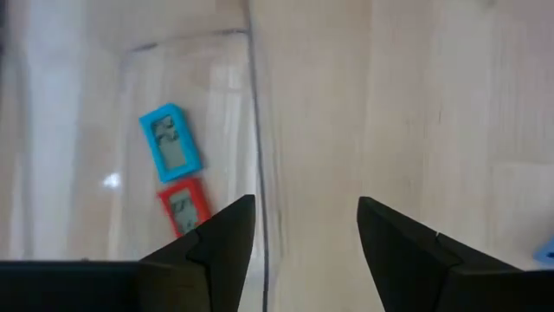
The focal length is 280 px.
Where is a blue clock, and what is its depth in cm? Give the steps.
Pixel: (174, 148)
Opposite edges: (158, 109), (182, 175)
Span in the image = √((182 - 158)² + (175 - 109)²) = 70 px
Physical span ≈ 6.2 cm
Distance = focal length × physical span / span in the image = 280 × 6.2 / 70 = 24.8 cm
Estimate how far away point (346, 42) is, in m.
0.238
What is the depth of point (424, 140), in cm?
22.5
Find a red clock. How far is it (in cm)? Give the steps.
Pixel: (183, 199)
Opposite edges: (168, 213), (204, 197)
Span in the image = √((204 - 168)² + (213 - 197)²) = 39 px
Physical span ≈ 3.4 cm
Distance = focal length × physical span / span in the image = 280 × 3.4 / 39 = 24.4 cm
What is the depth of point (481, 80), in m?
0.219
